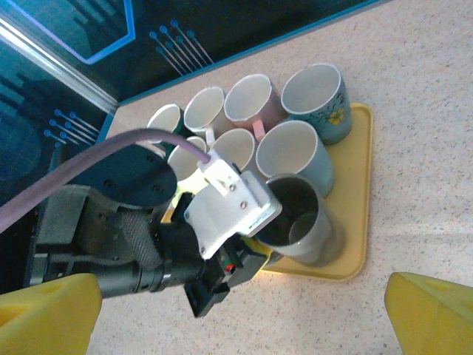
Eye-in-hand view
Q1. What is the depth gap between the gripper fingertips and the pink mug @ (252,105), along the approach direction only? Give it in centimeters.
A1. 37.0

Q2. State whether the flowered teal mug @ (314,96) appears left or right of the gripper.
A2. right

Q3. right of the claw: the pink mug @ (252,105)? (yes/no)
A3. Yes.

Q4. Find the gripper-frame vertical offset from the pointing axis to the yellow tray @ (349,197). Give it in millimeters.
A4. down 122

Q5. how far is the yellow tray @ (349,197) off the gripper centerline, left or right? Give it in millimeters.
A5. right 149

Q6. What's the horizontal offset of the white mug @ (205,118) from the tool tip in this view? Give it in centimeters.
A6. left 5.7

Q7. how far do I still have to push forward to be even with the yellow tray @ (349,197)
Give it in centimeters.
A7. 27.4

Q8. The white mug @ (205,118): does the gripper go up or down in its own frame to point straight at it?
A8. down

